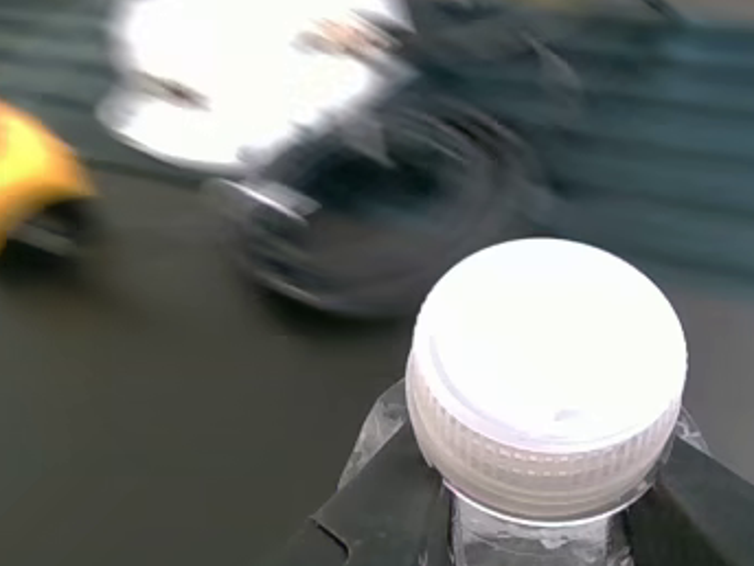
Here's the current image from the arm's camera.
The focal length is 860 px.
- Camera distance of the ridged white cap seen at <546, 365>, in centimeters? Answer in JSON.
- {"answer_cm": 8.3}
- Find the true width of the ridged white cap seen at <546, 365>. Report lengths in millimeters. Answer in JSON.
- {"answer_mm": 27}
